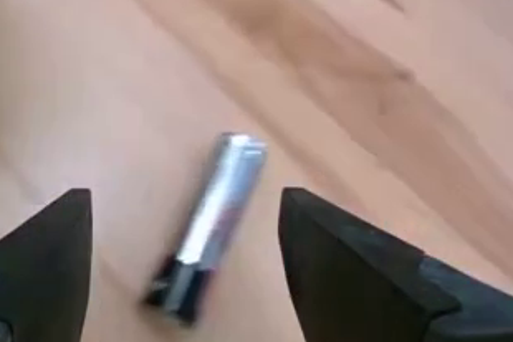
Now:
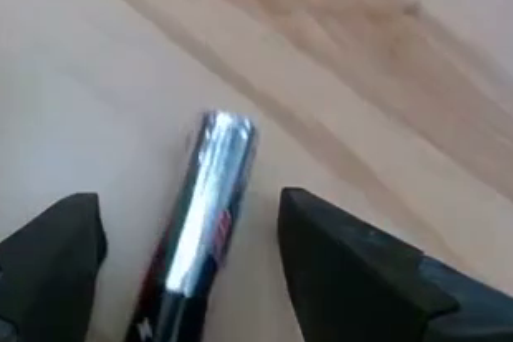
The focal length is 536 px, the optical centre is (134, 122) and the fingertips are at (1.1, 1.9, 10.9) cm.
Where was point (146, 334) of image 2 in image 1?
[161, 290]
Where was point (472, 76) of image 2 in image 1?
[447, 137]
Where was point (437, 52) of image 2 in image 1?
[422, 114]
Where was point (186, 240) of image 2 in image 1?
[201, 224]
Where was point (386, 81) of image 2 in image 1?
[375, 130]
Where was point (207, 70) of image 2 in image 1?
[231, 102]
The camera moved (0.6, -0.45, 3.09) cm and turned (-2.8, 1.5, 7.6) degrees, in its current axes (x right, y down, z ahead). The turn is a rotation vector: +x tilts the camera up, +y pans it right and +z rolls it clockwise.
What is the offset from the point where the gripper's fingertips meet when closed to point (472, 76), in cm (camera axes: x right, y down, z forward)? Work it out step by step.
Same point in image 1: (447, 137)
Lens distortion: small
Without the rotation = (447, 137) rotated by (2.8, -1.5, -7.6) degrees = (427, 71)
Parallax in x = 427 - 472 = -45 px
Pixels from centre = 427 - 134 = 293 px
Depth = (focal length * move right - pixels from centre * move ahead) / parallax = (536 * 0.6 - 293 * 3.09) / (-45) = (321.6 - 905.37) / (-45) = -583.77 / (-45) = 13.0 cm
Right of the camera = (x - centre x) * depth / focal length = (472 - 134) * 13.0 / 536 = 8.2 cm
Down from the camera = (y - centre y) * depth / focal length = (76 - 122) * 13.0 / 536 = -1.1 cm
Offset = (right, down, depth) - fingertips = (8.2, -1.1, 13.0) - (1.1, 1.9, 10.9) = (7.1, -3.0, 2.1) cm
Would closing now pinch that exact spot? no
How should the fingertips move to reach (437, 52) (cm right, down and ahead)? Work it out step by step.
Same point in image 1: (422, 114)
Lens distortion: small
Without the rotation = (422, 114) rotated by (2.8, -1.5, -7.6) degrees = (400, 51)
Parallax in x = 400 - 437 = -37 px
Pixels from centre = 400 - 134 = 266 px
Depth = (focal length * move right - pixels from centre * move ahead) / parallax = (536 * 0.6 - 266 * 3.09) / (-37) = (321.6 - 821.94) / (-37) = -500.34 / (-37) = 13.5 cm
Right of the camera = (x - centre x) * depth / focal length = (437 - 134) * 13.5 / 536 = 7.6 cm
Down from the camera = (y - centre y) * depth / focal length = (52 - 122) * 13.5 / 536 = -1.8 cm
Offset = (right, down, depth) - fingertips = (7.6, -1.8, 13.5) - (1.1, 1.9, 10.9) = (6.5, -3.7, 2.6) cm
Would closing now pinch that exact spot? no
